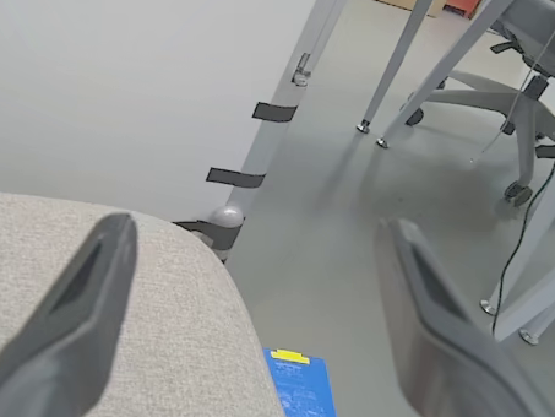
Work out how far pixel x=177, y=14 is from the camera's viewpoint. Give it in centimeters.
about 53.6 centimeters
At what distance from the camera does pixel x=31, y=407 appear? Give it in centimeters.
about 6.9 centimeters
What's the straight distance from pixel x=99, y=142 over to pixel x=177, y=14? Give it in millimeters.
about 158 millimeters
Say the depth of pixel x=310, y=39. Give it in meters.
about 0.592 meters
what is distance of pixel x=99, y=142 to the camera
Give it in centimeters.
about 60.4 centimeters
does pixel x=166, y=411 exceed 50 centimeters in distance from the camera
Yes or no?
no
